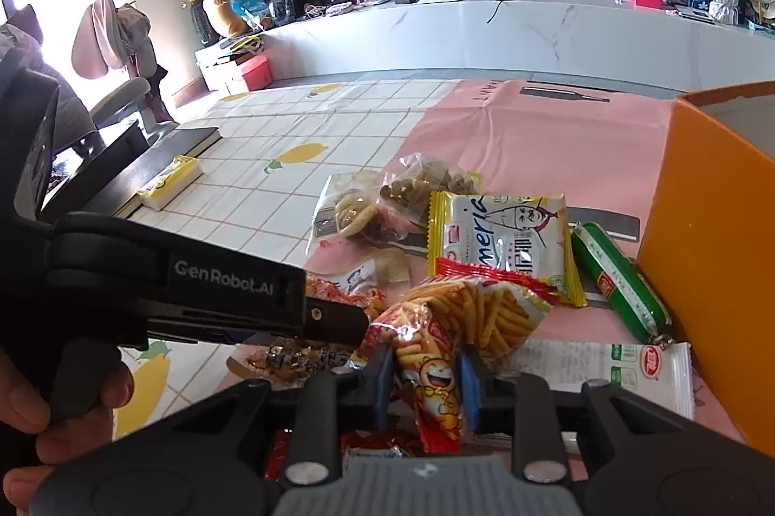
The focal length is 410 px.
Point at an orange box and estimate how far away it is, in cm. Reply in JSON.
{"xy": [750, 250], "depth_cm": 12.1}
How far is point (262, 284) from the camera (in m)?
0.110
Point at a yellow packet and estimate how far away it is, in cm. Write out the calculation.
Position in the image: (509, 233)
Endpoints: (428, 246), (571, 251)
Size in the image = sqrt((571 - 428)^2 + (251 - 246)^2) = 143 px
Physical size: about 8.1 cm
Distance = focal length * physical size / size in the image = 410 * 8.1 / 143 = 23.2 cm
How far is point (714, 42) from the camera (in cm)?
107.2
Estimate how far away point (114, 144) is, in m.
0.558
